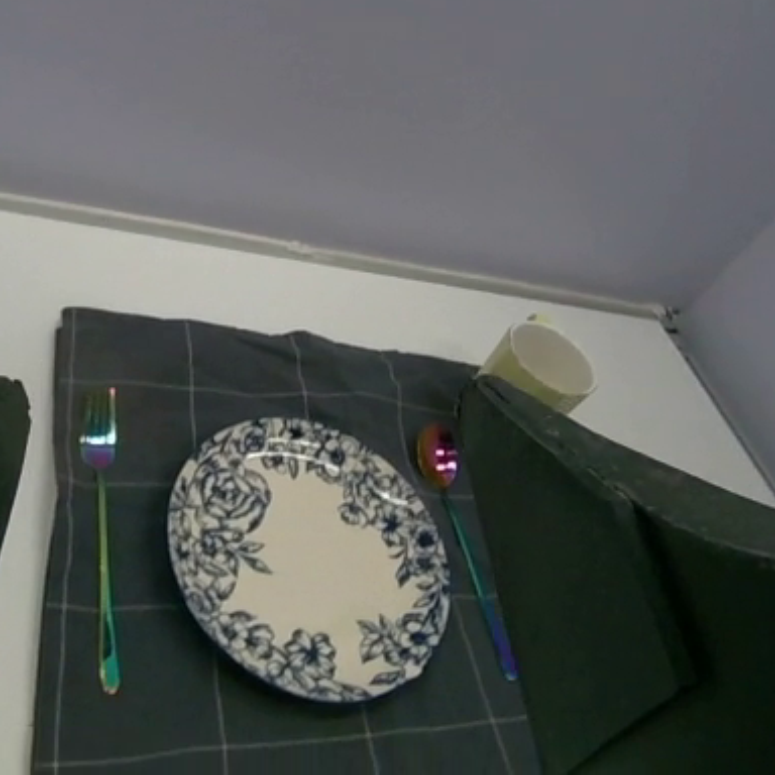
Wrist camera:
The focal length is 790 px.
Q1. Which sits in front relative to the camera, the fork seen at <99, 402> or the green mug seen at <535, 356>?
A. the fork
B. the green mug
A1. A.

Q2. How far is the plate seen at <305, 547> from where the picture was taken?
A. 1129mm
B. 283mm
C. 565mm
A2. C.

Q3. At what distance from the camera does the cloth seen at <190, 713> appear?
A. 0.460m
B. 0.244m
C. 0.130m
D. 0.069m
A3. A.

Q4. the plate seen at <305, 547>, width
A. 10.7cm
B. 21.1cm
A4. B.

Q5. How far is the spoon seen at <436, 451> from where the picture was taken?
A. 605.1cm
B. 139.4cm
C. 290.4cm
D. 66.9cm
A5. D.

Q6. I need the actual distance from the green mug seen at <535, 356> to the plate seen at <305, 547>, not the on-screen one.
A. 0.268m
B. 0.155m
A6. A.

